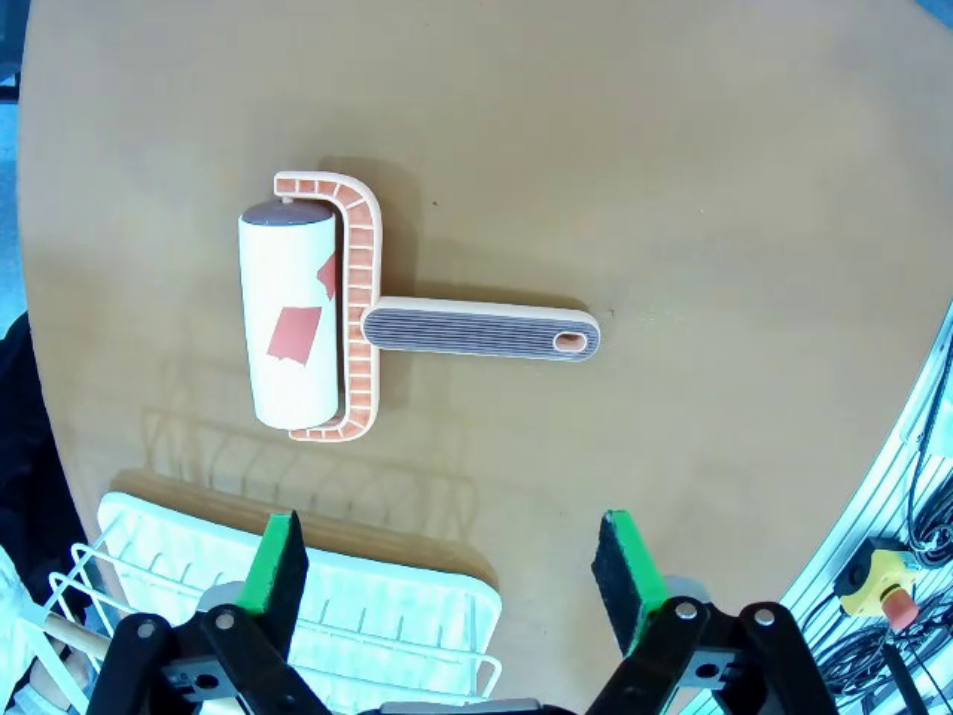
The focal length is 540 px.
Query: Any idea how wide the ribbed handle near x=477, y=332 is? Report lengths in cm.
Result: 2.5
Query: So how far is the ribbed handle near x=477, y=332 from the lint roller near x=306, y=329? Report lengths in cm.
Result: 7.8
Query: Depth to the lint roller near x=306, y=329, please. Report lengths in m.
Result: 0.235
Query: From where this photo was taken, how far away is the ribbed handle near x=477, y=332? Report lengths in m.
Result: 0.249
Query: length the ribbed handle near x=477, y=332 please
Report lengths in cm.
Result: 11.1
